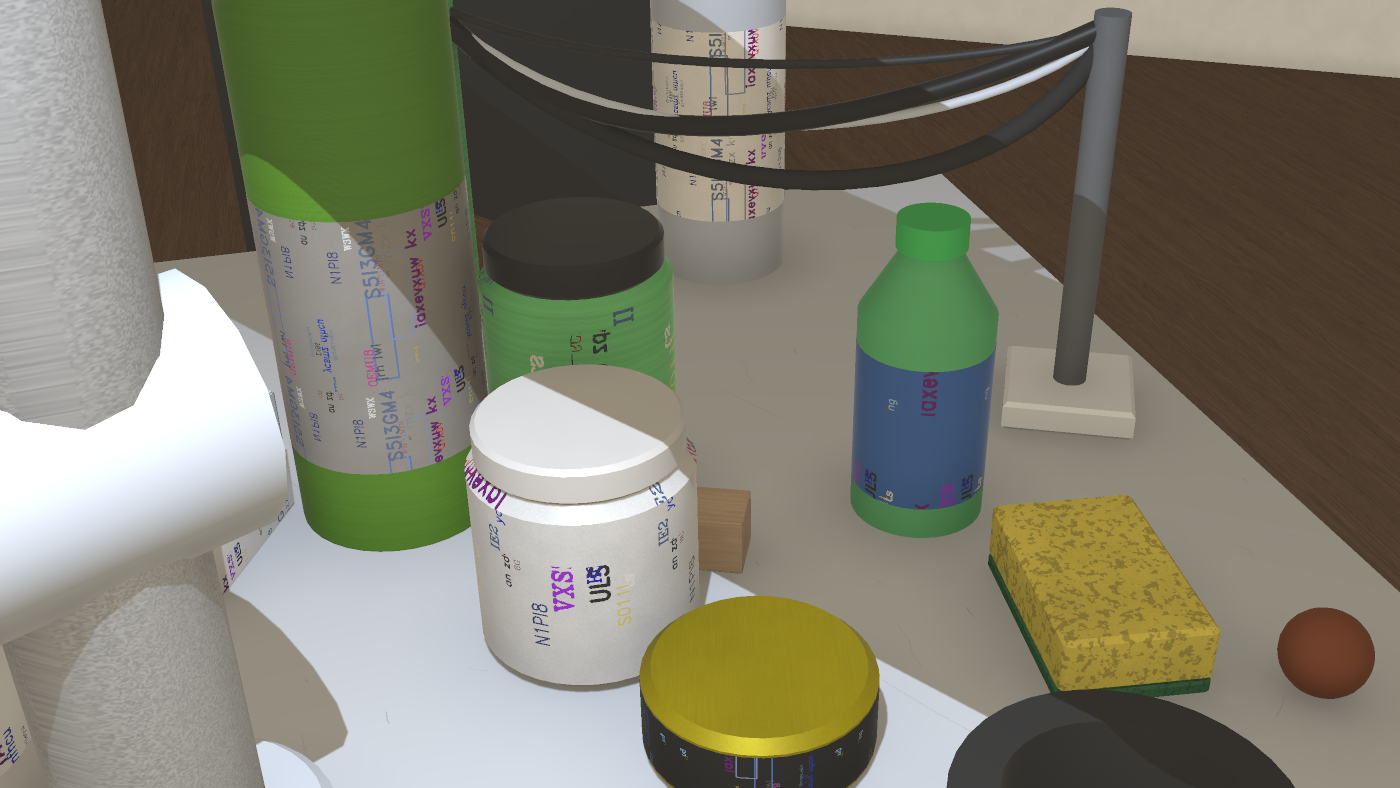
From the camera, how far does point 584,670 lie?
557mm

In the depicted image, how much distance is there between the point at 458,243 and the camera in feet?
1.992

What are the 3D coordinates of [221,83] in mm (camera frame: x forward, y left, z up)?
(1669, 537, 348)

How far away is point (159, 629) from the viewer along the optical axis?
39.3 cm

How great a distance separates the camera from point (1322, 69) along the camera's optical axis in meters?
3.319

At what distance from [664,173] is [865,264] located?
13.5cm

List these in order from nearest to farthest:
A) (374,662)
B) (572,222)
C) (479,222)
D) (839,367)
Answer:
(374,662)
(572,222)
(839,367)
(479,222)

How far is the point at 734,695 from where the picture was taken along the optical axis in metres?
0.511

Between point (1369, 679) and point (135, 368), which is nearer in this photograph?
point (135, 368)

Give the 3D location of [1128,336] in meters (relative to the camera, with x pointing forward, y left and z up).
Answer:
(2.239, -0.645, 0.087)

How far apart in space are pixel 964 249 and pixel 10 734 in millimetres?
390

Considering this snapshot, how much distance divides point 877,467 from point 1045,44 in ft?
0.665

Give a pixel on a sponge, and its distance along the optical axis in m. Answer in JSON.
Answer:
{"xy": [1101, 598], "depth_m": 0.561}

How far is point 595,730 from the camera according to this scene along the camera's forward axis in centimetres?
54.8

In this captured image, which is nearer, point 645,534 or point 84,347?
point 84,347

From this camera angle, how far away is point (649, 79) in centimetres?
179.2

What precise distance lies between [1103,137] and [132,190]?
45.1cm

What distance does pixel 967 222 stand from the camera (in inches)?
23.63

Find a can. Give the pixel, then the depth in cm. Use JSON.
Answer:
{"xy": [759, 697], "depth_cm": 51.0}
